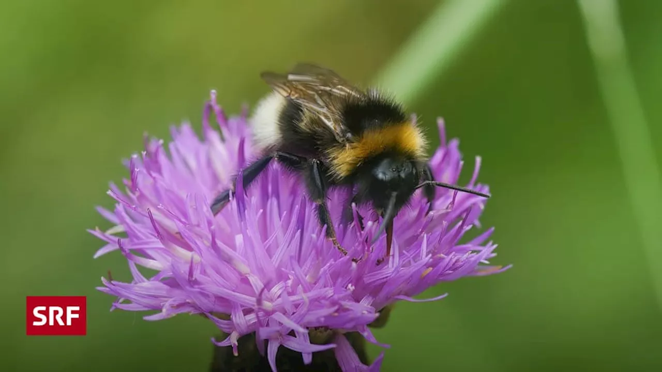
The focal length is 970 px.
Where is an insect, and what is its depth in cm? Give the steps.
Location: (340, 147)
Opposite edges: (259, 103), (487, 197)
Apparent span = √((487 - 259)² + (197 - 103)²) = 247 px
True span ≈ 1.8 cm
Depth = focal length · true span / apparent span = 970 · 1.8 / 247 = 7.1 cm
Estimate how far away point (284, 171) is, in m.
0.07
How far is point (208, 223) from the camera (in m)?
0.07
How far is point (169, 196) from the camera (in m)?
0.07
